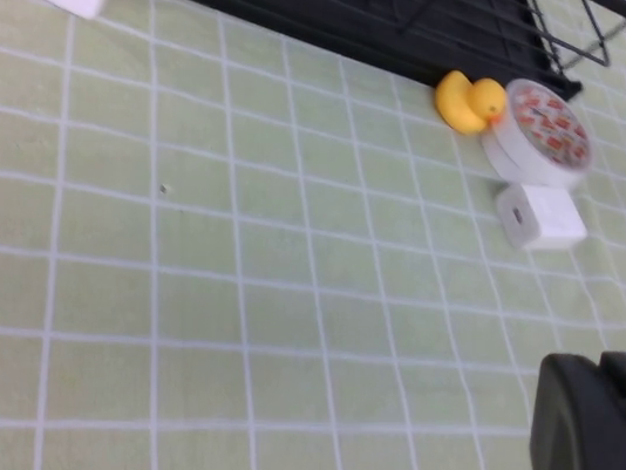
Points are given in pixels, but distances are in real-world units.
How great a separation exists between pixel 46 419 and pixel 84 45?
0.216 meters

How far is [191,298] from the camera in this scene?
362 millimetres

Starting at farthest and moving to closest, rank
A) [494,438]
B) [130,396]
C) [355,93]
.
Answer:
[355,93] > [494,438] > [130,396]

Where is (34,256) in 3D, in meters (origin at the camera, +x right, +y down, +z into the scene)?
(-0.129, 0.010, 0.330)

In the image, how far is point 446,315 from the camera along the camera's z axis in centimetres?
45.1

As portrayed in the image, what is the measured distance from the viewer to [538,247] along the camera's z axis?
1.716ft

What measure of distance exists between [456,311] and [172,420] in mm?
208

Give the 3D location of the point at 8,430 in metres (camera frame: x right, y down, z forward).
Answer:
(-0.123, 0.079, 0.290)

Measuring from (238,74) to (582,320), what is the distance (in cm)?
30.2

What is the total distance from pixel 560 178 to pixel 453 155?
8.5 centimetres

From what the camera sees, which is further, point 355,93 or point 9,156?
point 355,93

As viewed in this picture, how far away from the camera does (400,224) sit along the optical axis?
18.53 inches

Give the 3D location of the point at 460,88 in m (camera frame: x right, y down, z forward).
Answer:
(0.115, -0.114, 0.551)

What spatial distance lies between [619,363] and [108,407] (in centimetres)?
25.5

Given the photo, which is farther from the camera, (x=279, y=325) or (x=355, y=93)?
(x=355, y=93)

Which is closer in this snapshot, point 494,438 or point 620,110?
point 494,438

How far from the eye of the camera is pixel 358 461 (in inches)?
14.39

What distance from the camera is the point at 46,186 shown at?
35.1 cm

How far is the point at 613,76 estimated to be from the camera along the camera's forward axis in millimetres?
768

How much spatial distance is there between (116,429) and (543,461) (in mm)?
240

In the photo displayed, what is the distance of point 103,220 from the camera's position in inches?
14.09

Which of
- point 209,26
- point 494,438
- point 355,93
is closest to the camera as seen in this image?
point 494,438

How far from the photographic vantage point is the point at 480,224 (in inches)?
20.27
